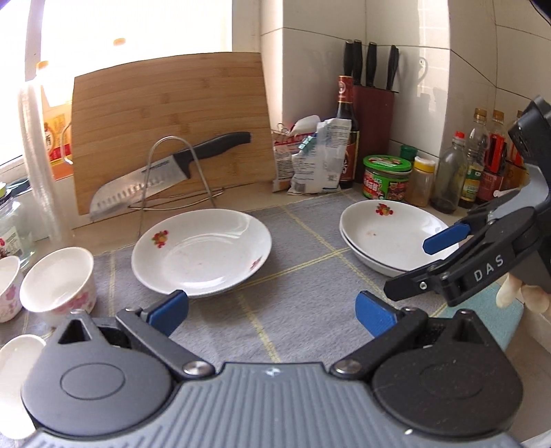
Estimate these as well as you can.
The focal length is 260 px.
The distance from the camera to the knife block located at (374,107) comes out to 0.487 m.
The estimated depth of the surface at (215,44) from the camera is 0.525 m.
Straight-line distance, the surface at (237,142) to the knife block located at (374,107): 0.322 m.
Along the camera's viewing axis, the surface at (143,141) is 0.362 m out.
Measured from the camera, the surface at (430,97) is 0.422 m away.
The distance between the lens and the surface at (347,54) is 0.444 m.
